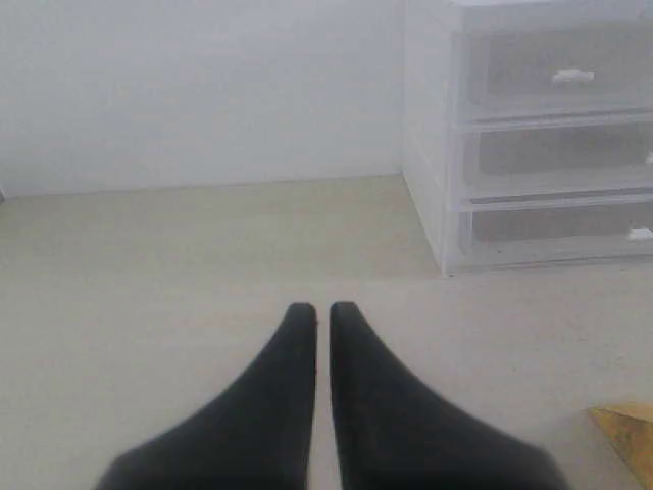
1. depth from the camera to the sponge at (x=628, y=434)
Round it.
Maybe 12 inches.
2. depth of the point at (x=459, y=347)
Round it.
Maybe 16 inches.
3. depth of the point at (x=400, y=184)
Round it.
Maybe 26 inches.
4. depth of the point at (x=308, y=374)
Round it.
Maybe 3 inches.
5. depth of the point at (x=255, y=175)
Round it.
Maybe 28 inches.
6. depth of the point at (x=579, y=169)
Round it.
Maybe 17 inches.
